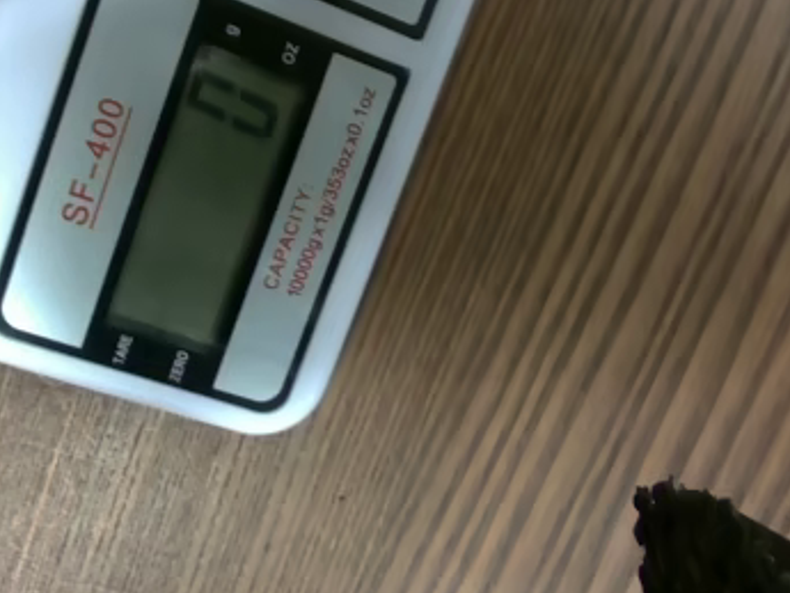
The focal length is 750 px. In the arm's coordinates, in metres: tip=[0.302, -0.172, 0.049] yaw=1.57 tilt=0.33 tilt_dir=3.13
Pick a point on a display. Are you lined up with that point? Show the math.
Display: at (204, 225)
Spot straight below the gripper: (310, 407)
Gap right in the image: about -0.019 m
Gap up in the image: about 0.034 m
Image right, in the arm's axes = (cos(yaw), sin(yaw)) = (cos(1.57), sin(1.57)) = (0.001, 1.000)
Image up, in the arm's axes = (-sin(yaw), cos(yaw)) = (-1.000, 0.001)
Move = gap right * image right + gap up * image up = -0.019 * (0.001, 1.000) + 0.034 * (-1.000, 0.001) = (-0.034, -0.019) m
New position = tip + move = (0.302, -0.172) + (-0.034, -0.019) = (0.268, -0.191) m
Distance to move = sqrt((-0.034)^2 + (-0.019)^2) = 0.039 m
Lined up (within 0.02 m)? 0.039 >= 0.02, so no
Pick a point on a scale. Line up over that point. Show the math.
Scale: at (97, 207)
Spot straight below the gripper: (310, 407)
Gap right in the image: about -0.037 m
Gap up in the image: about 0.038 m
Image right, in the arm's axes = (cos(yaw), sin(yaw)) = (cos(1.57), sin(1.57)) = (0.001, 1.000)
Image up, in the arm's axes = (-sin(yaw), cos(yaw)) = (-1.000, 0.001)
Move = gap right * image right + gap up * image up = -0.037 * (0.001, 1.000) + 0.038 * (-1.000, 0.001) = (-0.038, -0.037) m
New position = tip + move = (0.302, -0.172) + (-0.038, -0.037) = (0.264, -0.209) m
Distance to move = sqrt((-0.038)^2 + (-0.037)^2) = 0.053 m
Lined up before moving (within 0.02 m)? 0.053 >= 0.02, so no
